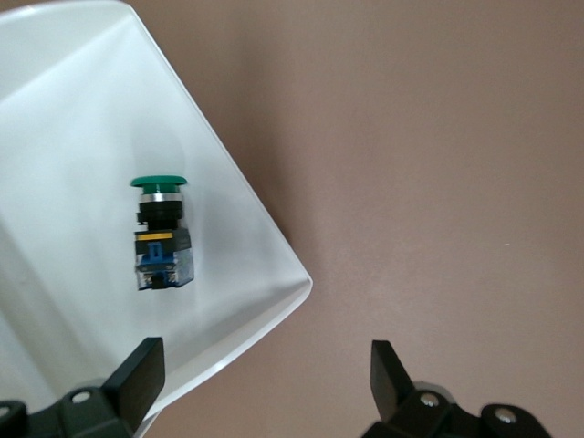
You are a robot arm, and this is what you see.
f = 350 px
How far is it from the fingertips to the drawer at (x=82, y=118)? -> Approximately 9.1 inches.
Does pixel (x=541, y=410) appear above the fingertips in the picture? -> No.
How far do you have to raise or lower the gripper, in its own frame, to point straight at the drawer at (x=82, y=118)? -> 4.9 inches up.
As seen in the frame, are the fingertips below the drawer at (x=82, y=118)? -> Yes.
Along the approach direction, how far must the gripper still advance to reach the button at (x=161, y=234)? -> Approximately 3.0 inches.
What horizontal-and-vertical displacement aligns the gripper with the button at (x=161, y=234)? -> 3.0 inches to the left and 1.7 inches up.
